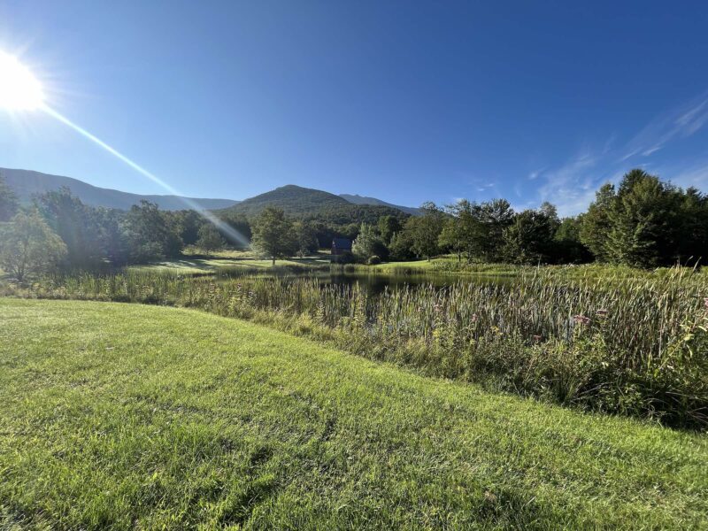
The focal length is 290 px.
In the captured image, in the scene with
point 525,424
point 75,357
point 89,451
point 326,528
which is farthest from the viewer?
point 75,357

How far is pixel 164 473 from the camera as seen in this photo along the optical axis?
225 centimetres

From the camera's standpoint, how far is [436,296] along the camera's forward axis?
9.04 m

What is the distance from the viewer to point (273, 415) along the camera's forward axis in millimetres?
3125

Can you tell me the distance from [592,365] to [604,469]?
2259 mm

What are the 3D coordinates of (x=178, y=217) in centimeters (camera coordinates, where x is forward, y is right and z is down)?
(6569, -4029, -1106)

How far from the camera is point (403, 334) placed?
25.0 feet

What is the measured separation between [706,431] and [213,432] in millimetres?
5900

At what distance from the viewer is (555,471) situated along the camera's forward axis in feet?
8.44

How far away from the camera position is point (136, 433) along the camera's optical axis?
2709 mm

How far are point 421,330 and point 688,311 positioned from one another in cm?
472

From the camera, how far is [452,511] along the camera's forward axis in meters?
2.08

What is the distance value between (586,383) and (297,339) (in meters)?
5.61

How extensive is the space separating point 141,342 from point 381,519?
534 cm

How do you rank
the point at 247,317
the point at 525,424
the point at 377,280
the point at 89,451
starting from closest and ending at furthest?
the point at 89,451 < the point at 525,424 < the point at 247,317 < the point at 377,280

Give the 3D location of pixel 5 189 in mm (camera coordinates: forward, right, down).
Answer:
(35406, -43051, -9354)

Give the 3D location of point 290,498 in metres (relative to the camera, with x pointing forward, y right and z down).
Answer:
(2.09, -0.46, 1.70)

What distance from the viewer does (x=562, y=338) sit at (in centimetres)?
543

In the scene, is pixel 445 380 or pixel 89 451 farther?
pixel 445 380

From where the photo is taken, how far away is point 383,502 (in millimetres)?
2121

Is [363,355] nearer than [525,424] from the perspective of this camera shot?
No

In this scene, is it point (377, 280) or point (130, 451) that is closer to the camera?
point (130, 451)

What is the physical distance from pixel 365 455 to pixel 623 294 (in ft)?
20.3
